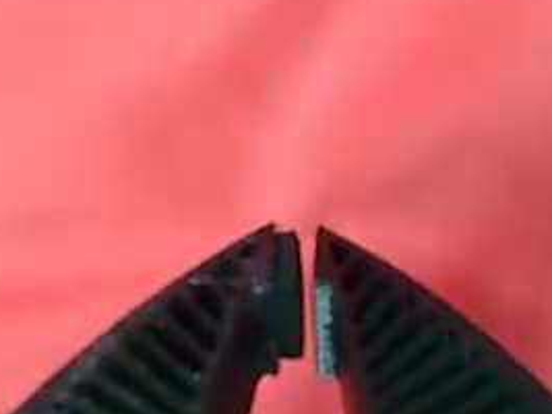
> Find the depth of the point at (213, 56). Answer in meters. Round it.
The z-distance from the camera to the point at (213, 56) is 0.14 m.
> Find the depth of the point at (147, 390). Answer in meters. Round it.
The z-distance from the camera to the point at (147, 390) is 0.10 m.
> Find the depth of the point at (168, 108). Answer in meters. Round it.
The z-distance from the camera to the point at (168, 108) is 0.14 m.
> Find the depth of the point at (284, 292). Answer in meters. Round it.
The z-distance from the camera to the point at (284, 292) is 0.12 m.
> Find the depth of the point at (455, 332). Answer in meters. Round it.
The z-distance from the camera to the point at (455, 332) is 0.11 m.
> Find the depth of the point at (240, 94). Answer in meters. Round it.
The z-distance from the camera to the point at (240, 94) is 0.14 m.
